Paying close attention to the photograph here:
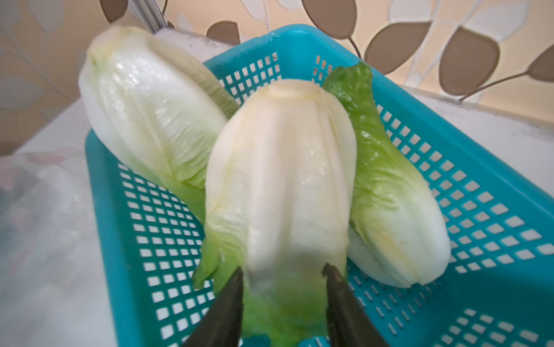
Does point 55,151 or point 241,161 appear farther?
point 55,151

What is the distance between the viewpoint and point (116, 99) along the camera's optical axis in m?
0.11

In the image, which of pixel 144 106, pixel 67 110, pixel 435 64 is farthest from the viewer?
pixel 67 110

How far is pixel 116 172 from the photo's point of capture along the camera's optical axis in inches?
6.65

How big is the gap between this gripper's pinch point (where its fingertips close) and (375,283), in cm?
16.0

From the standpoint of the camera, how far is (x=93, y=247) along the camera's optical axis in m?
0.24

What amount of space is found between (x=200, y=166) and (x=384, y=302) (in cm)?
21.4

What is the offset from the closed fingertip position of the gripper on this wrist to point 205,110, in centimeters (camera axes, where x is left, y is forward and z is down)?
(4.9, 2.9, -8.6)

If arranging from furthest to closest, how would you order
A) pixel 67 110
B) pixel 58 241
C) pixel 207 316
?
pixel 67 110
pixel 58 241
pixel 207 316

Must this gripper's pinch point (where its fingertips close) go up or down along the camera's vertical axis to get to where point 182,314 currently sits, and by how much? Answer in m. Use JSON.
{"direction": "down", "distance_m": 0.047}

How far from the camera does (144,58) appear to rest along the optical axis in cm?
11.0

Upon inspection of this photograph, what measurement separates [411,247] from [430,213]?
2.8 cm

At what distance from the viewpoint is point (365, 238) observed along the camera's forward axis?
0.496ft

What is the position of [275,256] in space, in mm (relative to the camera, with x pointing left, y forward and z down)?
(3, 85, 35)

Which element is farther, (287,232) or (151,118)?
(151,118)

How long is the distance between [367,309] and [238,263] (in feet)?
0.57

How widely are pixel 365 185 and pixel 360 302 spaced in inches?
5.15

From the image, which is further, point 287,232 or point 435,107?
point 435,107

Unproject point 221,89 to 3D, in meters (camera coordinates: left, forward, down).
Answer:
(0.048, 0.154, -0.060)

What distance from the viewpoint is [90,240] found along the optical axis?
0.25 metres

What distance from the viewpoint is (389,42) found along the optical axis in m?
0.31

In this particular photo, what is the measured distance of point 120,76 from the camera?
11.0 centimetres

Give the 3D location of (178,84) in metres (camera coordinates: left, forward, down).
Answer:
(0.062, 0.115, -0.048)

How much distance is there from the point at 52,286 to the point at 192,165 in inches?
10.11

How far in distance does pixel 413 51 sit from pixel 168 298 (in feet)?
1.39

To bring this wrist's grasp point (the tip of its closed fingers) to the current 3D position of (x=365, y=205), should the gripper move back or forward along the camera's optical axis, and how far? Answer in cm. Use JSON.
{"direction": "forward", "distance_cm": 4.8}

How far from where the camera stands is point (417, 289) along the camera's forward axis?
20.0cm
